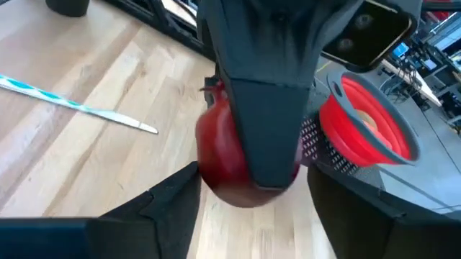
Getting the fingertips onto the silver-and-teal knife requires moving twelve inches left, zero inches up and nine inches forward.
